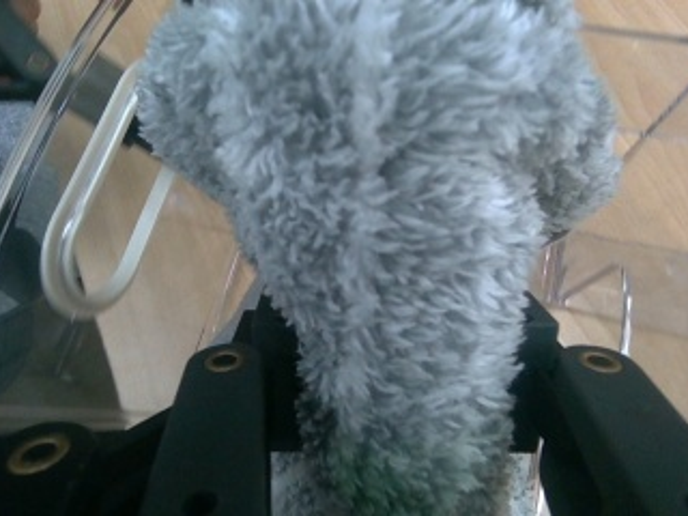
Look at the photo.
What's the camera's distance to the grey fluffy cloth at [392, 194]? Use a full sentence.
The distance from the camera to the grey fluffy cloth at [392, 194] is 6.2 cm.
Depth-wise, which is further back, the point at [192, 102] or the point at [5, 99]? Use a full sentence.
Looking at the point at [192, 102] and the point at [5, 99], the one further back is the point at [5, 99].
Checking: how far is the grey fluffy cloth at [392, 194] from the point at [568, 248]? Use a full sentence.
The distance from the grey fluffy cloth at [392, 194] to the point at [568, 248] is 20.8 cm.
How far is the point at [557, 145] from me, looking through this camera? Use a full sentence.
By my estimate, the point at [557, 145] is 6.3 cm from the camera.
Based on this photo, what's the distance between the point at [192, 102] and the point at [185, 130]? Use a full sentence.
The Euclidean distance from the point at [192, 102] to the point at [185, 130] measures 0.4 cm.
